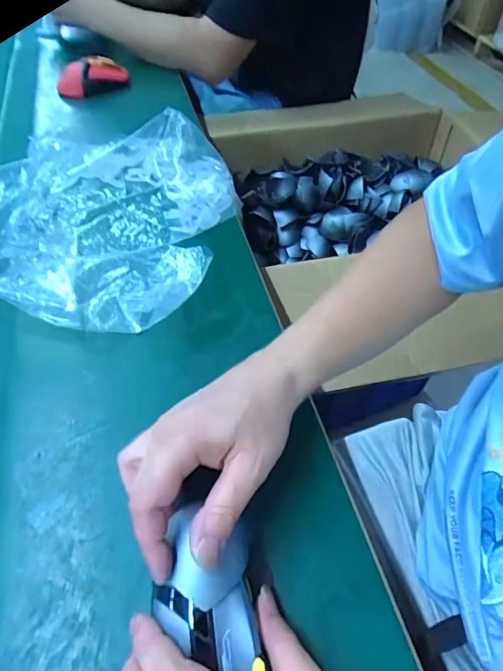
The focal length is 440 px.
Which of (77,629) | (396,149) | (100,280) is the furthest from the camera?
(396,149)

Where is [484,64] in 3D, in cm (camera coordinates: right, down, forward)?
(121.0, -140.7, 227.3)

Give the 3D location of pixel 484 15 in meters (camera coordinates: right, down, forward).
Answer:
(1.161, -1.597, 2.185)

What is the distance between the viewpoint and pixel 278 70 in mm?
956

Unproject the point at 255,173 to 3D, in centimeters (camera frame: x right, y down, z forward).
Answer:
(0.8, -31.0, 83.6)

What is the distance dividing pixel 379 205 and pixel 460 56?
83.97 inches

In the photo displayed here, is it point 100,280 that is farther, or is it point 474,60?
point 474,60

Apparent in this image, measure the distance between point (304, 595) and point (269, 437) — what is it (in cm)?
10.8

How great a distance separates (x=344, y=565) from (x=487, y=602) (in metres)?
0.094

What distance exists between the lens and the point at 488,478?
0.306 metres

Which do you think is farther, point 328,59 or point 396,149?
point 328,59

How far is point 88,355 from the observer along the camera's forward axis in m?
0.403

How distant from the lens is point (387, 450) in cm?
46.7

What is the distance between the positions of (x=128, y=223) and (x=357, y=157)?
0.521 m

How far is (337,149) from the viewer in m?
0.844

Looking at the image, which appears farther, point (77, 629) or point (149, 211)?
point (149, 211)

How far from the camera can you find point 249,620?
25.6 centimetres

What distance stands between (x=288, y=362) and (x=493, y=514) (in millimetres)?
172

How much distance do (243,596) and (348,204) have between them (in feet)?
2.265

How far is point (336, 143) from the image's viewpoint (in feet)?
2.787

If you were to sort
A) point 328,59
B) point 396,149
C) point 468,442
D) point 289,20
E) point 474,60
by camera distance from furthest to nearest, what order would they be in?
point 474,60 > point 328,59 > point 396,149 > point 289,20 > point 468,442

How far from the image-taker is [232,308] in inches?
17.52

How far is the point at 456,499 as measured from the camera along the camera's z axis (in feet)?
1.100
